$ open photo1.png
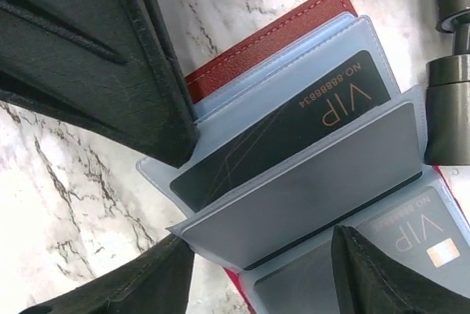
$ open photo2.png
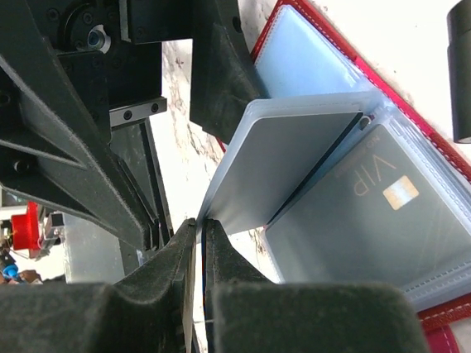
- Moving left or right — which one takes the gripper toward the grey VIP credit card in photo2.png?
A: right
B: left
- A
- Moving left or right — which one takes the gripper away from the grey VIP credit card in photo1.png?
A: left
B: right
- A
